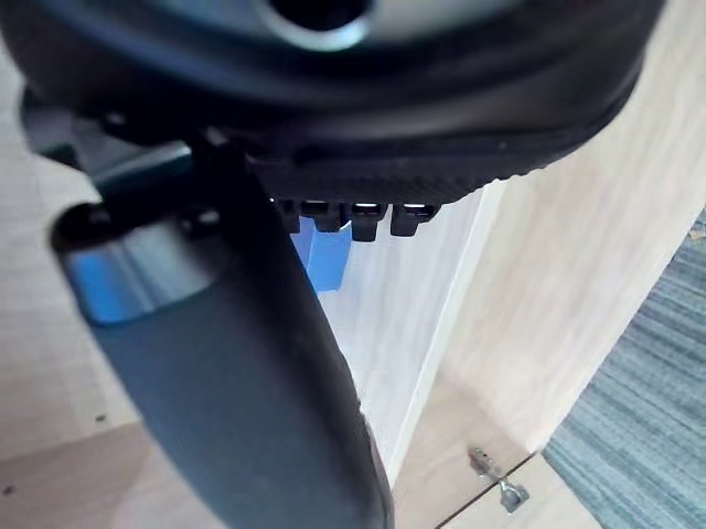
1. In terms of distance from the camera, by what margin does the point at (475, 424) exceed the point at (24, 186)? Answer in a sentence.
In this image, the point at (475, 424) is behind the point at (24, 186) by roughly 298 millimeters.
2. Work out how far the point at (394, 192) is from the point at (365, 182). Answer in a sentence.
The direct distance between the point at (394, 192) and the point at (365, 182) works out to 8 millimeters.
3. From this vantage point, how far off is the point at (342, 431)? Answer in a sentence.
The camera is separated from the point at (342, 431) by 71 millimeters.
